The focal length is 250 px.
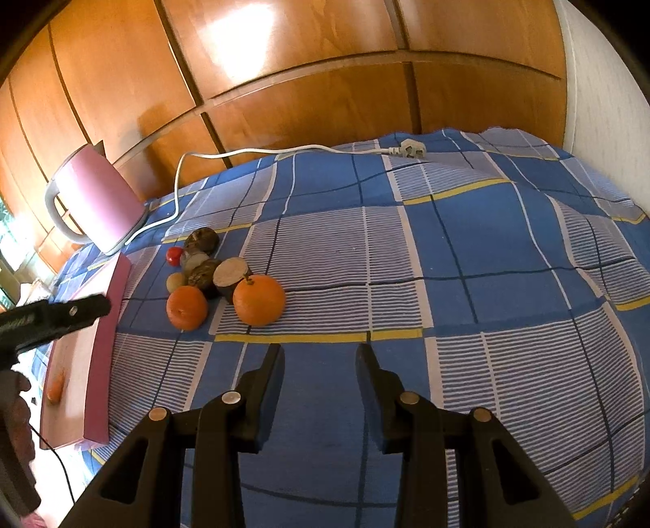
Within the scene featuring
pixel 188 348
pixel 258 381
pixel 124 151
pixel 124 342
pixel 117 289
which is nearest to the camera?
pixel 258 381

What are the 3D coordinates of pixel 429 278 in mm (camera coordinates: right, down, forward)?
(85, -4, 181)

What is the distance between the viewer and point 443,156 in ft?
0.983

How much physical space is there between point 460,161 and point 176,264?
0.409m

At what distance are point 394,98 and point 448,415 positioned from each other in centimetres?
46.5

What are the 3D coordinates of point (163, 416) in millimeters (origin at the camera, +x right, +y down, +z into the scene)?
(-50, 42, 60)

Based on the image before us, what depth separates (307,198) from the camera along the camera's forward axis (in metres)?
0.297

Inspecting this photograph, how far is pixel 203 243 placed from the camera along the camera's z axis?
0.265 metres

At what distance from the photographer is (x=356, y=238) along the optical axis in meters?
0.232

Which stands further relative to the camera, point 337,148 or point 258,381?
point 337,148

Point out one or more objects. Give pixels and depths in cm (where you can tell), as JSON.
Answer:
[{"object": "oranges", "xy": [187, 307], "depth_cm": 18.8}, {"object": "tray wall", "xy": [104, 345]}, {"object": "loose plug", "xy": [410, 148], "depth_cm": 29.2}]

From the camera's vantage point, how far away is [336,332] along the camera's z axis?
173mm

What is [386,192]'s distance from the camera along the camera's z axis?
264 millimetres

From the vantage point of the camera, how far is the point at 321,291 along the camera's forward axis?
20.1 cm

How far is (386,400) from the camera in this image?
0.072 m

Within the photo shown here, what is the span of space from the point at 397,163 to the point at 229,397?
28.6cm

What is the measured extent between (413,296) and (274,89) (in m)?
0.419

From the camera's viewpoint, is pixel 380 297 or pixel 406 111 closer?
pixel 380 297
